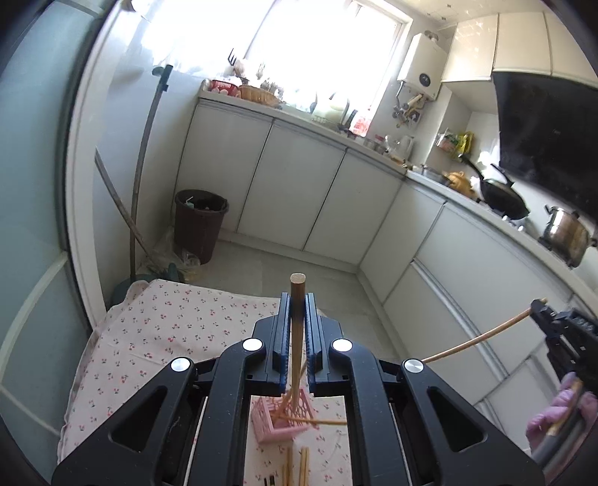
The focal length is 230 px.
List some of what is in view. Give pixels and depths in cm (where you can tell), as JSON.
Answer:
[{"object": "cloth-covered table", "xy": [157, 336], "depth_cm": 38.9}, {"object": "pink basket", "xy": [283, 422]}, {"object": "chopstick", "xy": [296, 336], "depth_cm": 11.6}, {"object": "cabinets", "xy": [299, 186], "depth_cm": 118.5}]

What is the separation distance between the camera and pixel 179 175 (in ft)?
3.461

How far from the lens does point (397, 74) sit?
1335 millimetres

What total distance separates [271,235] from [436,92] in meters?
1.698

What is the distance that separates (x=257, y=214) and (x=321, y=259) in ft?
1.606

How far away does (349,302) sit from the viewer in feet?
4.087

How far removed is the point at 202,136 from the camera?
0.981 metres

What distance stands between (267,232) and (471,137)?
1.629m

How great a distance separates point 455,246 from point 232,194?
1.091 metres

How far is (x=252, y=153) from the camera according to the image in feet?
3.491

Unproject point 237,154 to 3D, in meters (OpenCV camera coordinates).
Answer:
(-0.302, -0.447, 1.055)

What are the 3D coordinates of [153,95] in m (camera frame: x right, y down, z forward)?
(-0.445, -0.459, 0.493)

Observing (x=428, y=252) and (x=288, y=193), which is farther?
(x=288, y=193)

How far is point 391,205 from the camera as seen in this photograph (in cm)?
130.0

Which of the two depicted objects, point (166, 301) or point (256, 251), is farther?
point (256, 251)

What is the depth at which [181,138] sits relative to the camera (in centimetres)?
91.8

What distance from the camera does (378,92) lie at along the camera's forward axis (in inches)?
57.27

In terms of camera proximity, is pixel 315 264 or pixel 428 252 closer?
pixel 428 252
